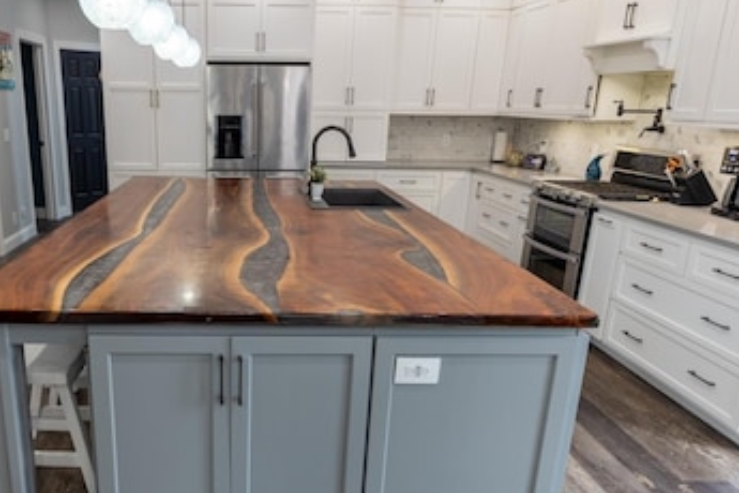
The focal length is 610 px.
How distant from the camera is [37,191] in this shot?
22.5 ft

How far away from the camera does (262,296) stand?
1617 millimetres

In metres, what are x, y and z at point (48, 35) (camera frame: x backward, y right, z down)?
(-6.62, -3.72, -2.45)

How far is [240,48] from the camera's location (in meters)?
5.28

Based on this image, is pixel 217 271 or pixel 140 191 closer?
pixel 217 271

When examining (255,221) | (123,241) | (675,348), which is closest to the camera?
(123,241)

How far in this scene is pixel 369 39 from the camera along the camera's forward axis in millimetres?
5729

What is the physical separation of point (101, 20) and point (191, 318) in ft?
3.82

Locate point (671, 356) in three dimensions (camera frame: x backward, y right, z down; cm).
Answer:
(-337, 147, 57)

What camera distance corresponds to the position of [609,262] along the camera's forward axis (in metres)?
3.85

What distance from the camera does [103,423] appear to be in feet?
5.09

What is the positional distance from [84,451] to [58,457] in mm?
138

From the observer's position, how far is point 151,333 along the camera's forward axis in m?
1.51

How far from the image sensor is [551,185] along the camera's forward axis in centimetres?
449

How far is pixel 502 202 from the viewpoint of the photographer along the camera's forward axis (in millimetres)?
5326

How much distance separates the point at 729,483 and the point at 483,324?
173 cm

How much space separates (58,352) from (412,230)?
1472 millimetres

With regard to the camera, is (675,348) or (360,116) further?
(360,116)

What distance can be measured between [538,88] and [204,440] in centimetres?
461

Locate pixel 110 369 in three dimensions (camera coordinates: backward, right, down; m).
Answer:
(-1.52, -0.70, 0.33)

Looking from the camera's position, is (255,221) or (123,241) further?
(255,221)

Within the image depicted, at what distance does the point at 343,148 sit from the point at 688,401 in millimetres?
3583

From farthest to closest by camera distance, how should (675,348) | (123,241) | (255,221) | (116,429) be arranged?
(675,348) → (255,221) → (123,241) → (116,429)
